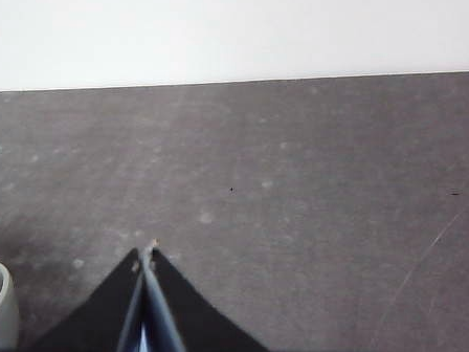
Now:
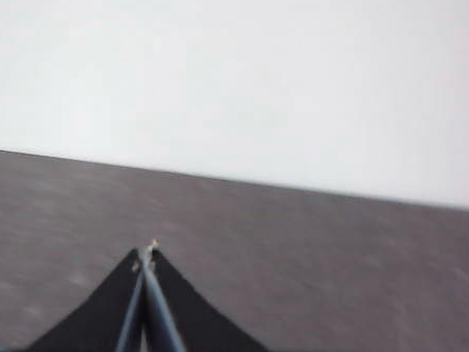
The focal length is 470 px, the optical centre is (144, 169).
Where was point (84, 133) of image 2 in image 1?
[171, 56]
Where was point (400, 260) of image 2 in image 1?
out of view
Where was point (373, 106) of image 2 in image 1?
out of view
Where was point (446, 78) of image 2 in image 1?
out of view
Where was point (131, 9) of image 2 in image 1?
out of view
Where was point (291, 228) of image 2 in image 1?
[419, 126]
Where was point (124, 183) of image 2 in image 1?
[223, 103]
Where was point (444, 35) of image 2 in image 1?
out of view
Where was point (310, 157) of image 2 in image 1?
[430, 37]
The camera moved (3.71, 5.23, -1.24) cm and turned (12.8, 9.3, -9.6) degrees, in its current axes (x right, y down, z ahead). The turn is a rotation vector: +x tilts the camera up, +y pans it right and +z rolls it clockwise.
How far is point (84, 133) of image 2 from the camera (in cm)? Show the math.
In image 1: (171, 56)
Lens distortion: small
Without the rotation = (171, 56) rotated by (-12.8, -9.3, 9.6) degrees = (104, 162)
Shift in y = 162 − 133 = 29 px
Pixels from centre = 162 − 169 = -7 px
Depth = (focal length × move down − pixels from centre × move ahead) / shift = (470 × 5.23 − (-7) × (-1.24)) / 29 = (2458.1 − 8.68) / 29 = 2449.42 / 29 = 84.5 cm
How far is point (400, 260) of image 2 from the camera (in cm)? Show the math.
In image 1: out of view, so can't triangulate
Depth by eye ≈ 58.5 cm
